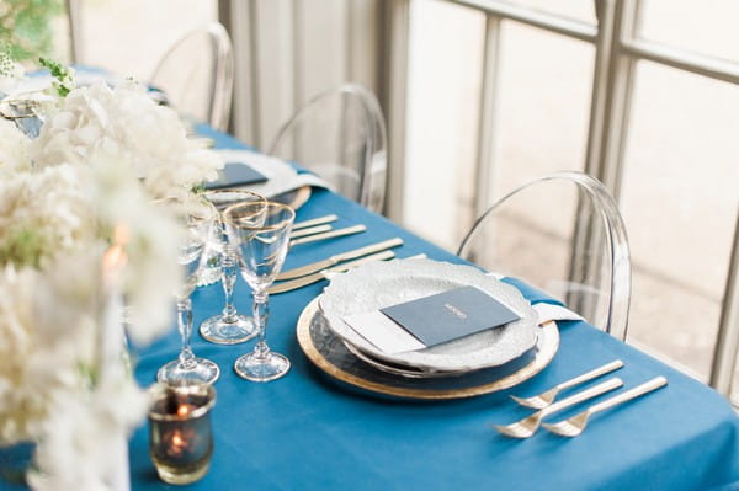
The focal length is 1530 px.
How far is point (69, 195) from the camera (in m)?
1.537
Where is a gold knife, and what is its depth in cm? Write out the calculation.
Pixel: (327, 272)
Endpoints: (267, 292), (394, 252)
Size in pixels = √((394 - 267)² + (292 - 252)²) = 133 px
Physical size ≈ 17.5 cm
Distance from the camera = focal length · physical size / size in pixels = 1530 · 17.5 / 133 = 201.3 cm
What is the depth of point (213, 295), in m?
1.999
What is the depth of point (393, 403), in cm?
175.3
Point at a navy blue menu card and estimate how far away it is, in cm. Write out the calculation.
Pixel: (450, 315)
Endpoints: (381, 311), (514, 311)
Size in pixels = 514 - 381 = 133 px
Physical size ≈ 16.2 cm
Distance from the camera = focal length · physical size / size in pixels = 1530 · 16.2 / 133 = 186.4 cm
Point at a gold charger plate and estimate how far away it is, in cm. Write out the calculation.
Pixel: (410, 387)
Endpoints: (304, 352), (538, 372)
Size in pixels = √((538 - 304)² + (372 - 352)²) = 235 px
Physical size ≈ 27.5 cm
Distance from the camera = focal length · physical size / size in pixels = 1530 · 27.5 / 235 = 179.0 cm
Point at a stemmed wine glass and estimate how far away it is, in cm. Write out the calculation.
Pixel: (191, 265)
Endpoints: (186, 383), (193, 198)
Size in pixels = √((193 - 186)² + (383 - 198)²) = 185 px
Physical size ≈ 21.1 cm
Distance from the camera = focal length · physical size / size in pixels = 1530 · 21.1 / 185 = 174.5 cm
